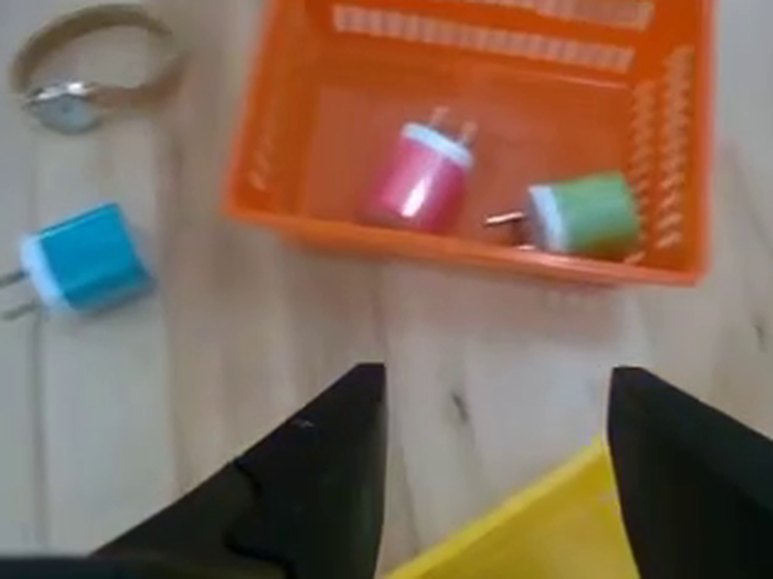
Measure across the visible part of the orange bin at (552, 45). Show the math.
Real size ~ 15.0 cm
Edges: (255, 74), (709, 137)
Apparent size = sqrt((709 - 255)**2 + (137 - 74)**2) = 458 px
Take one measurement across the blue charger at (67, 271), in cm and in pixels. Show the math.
Real size ~ 3.2 cm
Edges: (49, 227), (84, 313)
Apparent size = sqrt((84 - 49)**2 + (313 - 227)**2) = 93 px
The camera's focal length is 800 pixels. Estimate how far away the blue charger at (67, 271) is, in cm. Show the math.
Distance from the camera = focal length * real size / apparent size = 800 * 3.2 / 93 = 27.5 cm
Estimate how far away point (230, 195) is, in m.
0.24
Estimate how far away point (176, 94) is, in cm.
31.8
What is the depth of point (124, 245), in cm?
27.1
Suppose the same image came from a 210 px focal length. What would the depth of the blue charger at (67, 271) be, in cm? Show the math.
Distance from the camera = focal length * real size / apparent size = 210 * 3.2 / 93 = 7.2 cm
